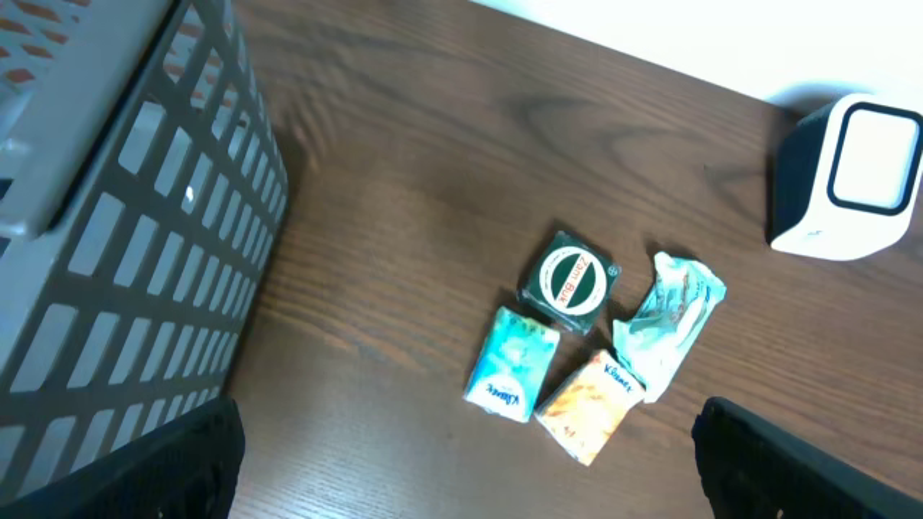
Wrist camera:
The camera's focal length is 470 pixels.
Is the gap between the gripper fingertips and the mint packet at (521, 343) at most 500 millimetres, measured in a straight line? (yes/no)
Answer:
yes
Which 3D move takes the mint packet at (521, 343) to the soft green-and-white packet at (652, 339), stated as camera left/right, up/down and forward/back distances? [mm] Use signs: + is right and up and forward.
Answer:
[103, 2, 5]
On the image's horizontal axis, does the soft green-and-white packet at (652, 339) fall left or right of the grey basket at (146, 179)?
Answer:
right
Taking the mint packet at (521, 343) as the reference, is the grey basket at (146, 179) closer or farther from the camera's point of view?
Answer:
closer
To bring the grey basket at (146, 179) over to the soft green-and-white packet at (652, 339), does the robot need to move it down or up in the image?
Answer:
down
